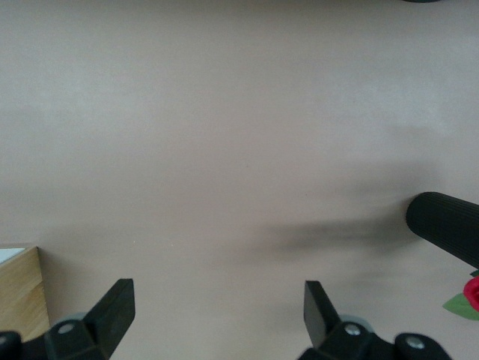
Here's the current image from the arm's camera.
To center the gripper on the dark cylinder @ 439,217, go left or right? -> Right, no doubt.
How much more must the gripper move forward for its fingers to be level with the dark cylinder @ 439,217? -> Something like 29.0 centimetres.
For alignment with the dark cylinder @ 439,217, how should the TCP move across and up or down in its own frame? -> Shift 33.1 centimetres to the right and 3.3 centimetres down.
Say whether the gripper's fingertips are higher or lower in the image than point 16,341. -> In the image, the gripper's fingertips appear higher than point 16,341.
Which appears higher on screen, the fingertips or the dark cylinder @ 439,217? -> The dark cylinder @ 439,217 is higher in the shot.
